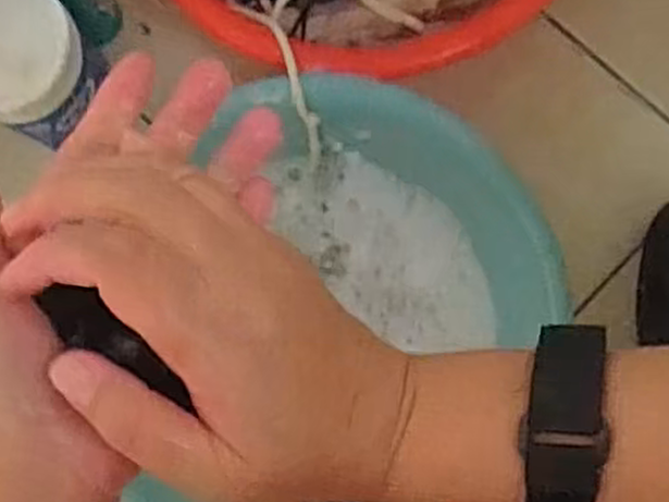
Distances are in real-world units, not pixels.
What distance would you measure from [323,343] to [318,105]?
1.396 feet

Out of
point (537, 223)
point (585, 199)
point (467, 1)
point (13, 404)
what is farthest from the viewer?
point (585, 199)

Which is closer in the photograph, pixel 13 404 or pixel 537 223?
pixel 13 404

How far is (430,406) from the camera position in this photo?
28.0 centimetres

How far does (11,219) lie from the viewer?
26.9cm

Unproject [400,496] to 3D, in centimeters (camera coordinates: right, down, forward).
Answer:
(2.2, 8.3, 27.7)

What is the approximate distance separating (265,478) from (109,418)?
0.053m

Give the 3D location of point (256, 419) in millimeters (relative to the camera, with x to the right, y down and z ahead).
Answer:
(-25, 53, 255)

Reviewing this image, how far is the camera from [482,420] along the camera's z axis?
0.273m

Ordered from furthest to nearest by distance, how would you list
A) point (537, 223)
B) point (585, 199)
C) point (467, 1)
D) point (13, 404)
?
point (585, 199)
point (467, 1)
point (537, 223)
point (13, 404)

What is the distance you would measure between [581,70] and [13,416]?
64.3 centimetres

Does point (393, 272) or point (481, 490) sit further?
point (393, 272)

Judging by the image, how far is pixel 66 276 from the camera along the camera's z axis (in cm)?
25.2

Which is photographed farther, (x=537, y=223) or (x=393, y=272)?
(x=393, y=272)

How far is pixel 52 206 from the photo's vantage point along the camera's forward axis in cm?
26.0

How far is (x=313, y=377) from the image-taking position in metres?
0.267

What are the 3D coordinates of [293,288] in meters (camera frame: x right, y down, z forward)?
(-0.014, 0.013, 0.274)

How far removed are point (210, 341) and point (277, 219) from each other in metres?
0.495

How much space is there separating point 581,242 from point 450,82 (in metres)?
0.194

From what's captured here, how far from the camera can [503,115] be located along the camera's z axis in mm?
812

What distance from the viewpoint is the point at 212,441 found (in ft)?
0.841

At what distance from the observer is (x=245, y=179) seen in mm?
321

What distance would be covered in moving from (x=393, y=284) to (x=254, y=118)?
433 millimetres
